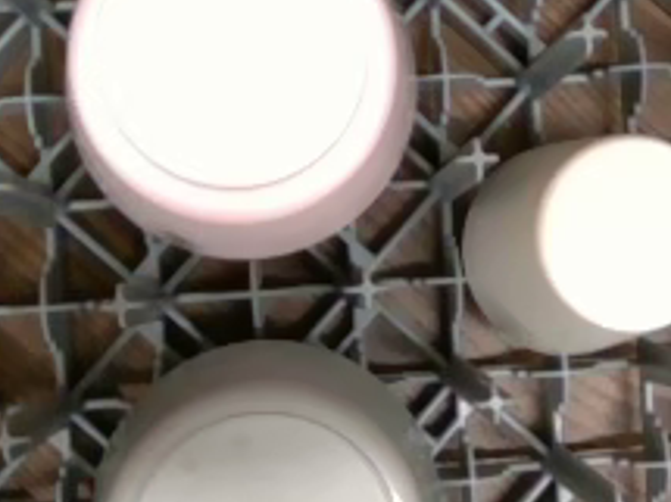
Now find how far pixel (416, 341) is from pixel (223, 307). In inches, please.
2.9 inches
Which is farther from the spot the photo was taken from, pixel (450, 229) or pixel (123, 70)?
pixel (450, 229)
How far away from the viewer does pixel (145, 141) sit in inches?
12.0 inches
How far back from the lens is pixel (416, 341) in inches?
15.3 inches
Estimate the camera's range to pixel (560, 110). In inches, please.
15.4 inches
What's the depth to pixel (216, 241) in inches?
12.7 inches
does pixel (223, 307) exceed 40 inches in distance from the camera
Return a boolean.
false
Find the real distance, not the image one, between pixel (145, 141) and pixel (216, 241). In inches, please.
1.5 inches
